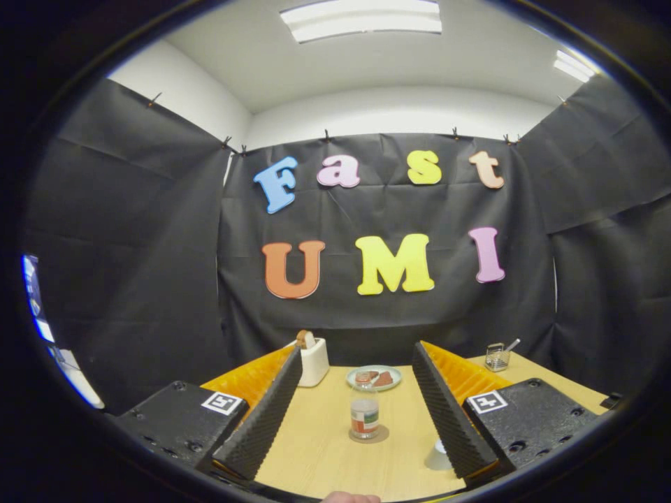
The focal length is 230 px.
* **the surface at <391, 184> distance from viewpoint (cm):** 117.0
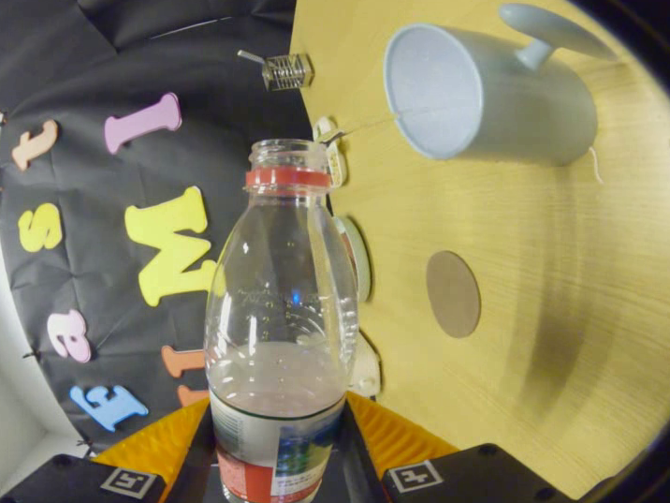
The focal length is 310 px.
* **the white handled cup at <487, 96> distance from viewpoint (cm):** 8.5
